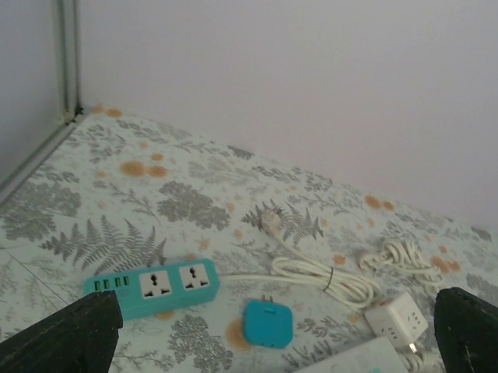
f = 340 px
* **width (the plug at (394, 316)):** 7 centimetres.
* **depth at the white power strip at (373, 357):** 44 centimetres.
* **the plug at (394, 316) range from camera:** 46 centimetres.
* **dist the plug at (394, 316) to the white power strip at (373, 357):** 6 centimetres.
